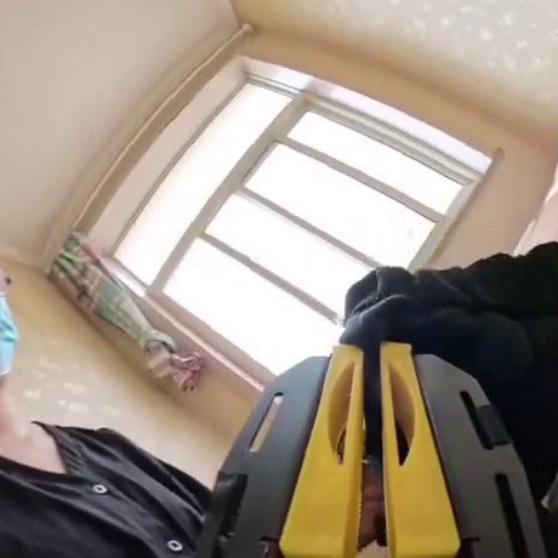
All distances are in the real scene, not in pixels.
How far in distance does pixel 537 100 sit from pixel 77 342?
107.23 inches

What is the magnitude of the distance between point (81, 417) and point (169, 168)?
1927mm

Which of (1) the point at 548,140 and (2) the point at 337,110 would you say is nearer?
(1) the point at 548,140

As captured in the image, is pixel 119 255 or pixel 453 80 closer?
pixel 453 80

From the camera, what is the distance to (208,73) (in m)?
2.349

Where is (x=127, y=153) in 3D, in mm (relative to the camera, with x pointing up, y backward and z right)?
(916, -2341, -1106)

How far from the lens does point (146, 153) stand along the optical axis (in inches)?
91.59

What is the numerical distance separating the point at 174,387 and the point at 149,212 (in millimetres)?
1344

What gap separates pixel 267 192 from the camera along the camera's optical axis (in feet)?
7.279

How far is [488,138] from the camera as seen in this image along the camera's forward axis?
163.5 centimetres

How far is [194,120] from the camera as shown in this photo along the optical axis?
248.1cm

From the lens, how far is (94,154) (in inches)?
90.06

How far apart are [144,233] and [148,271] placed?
30.1 centimetres

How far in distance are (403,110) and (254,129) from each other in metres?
1.057

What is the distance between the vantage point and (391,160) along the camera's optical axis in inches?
80.10

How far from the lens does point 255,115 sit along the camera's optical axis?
2.447 meters

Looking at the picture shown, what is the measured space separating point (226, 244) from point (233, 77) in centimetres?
137.6

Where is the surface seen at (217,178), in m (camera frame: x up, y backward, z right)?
(0.699, -2.387, -0.442)

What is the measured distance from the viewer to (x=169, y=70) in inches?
91.21

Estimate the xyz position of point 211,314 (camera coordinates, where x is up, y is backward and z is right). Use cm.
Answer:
(-20.5, -207.2, -41.2)

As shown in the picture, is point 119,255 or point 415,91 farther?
point 119,255
